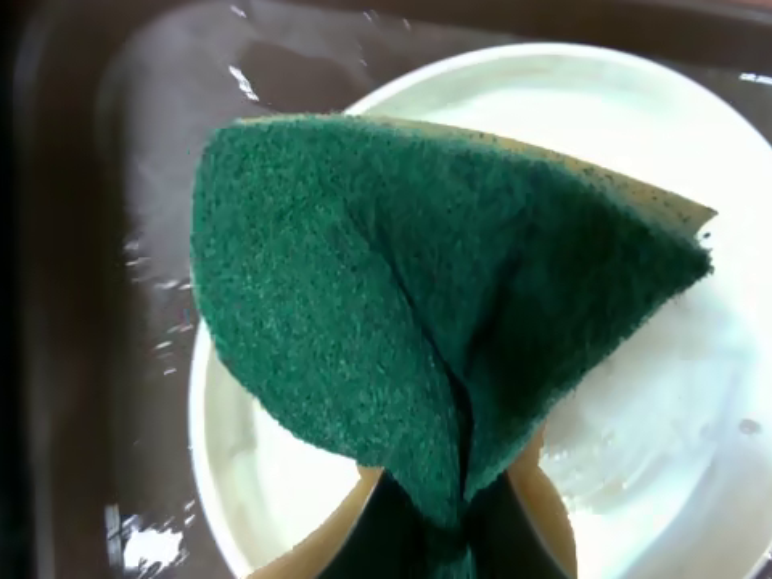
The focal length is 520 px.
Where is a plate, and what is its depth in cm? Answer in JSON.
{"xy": [705, 401], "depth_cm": 17.8}
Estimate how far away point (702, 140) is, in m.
0.154
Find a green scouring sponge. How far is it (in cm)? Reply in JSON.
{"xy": [414, 290], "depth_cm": 7.4}
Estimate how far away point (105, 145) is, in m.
0.127
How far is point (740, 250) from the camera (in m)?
0.170
